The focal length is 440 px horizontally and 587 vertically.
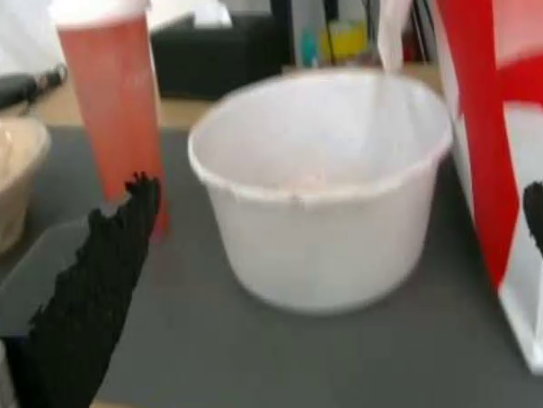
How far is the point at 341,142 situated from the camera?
19.71 inches

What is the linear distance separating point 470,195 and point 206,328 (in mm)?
228

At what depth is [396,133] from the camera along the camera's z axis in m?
0.456

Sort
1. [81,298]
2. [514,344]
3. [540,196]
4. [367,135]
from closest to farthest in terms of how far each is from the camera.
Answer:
[81,298] < [540,196] < [514,344] < [367,135]

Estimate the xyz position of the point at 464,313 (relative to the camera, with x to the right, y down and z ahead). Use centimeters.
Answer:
(15.3, 6.5, 33.7)

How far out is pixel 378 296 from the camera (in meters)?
0.361

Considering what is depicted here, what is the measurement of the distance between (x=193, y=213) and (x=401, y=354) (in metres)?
0.274

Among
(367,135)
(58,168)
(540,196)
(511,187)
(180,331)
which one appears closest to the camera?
(540,196)

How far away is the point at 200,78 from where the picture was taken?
779 mm

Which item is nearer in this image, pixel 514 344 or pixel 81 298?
pixel 81 298

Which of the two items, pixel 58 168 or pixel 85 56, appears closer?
pixel 85 56

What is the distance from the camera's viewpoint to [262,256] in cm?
34.5

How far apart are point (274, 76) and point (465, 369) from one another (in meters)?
0.595

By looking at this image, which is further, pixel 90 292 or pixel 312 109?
pixel 312 109

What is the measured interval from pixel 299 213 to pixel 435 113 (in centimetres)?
16.7

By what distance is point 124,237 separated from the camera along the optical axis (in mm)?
104

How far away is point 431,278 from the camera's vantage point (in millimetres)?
373

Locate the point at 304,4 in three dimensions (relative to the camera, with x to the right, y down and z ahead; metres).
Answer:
(0.094, -0.425, 1.232)

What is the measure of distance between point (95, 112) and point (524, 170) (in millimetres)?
361

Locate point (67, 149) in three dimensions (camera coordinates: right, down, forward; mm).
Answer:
(-311, -63, 694)

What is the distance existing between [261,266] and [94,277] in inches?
10.39

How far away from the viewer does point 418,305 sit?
352 millimetres

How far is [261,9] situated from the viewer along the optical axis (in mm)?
1094
